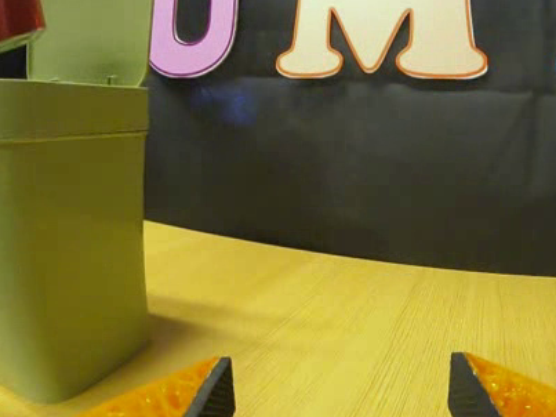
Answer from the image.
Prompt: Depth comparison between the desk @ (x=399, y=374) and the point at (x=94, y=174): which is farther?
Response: desk @ (x=399, y=374)

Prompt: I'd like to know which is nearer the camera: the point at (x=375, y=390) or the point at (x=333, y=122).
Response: point at (x=375, y=390)

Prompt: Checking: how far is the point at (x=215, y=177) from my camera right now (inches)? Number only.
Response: 35.4

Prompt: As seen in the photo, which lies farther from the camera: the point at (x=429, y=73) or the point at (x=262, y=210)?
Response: point at (x=262, y=210)

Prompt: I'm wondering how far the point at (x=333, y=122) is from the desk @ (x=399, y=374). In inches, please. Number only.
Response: 19.9

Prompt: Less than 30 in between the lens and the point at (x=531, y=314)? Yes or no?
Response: yes

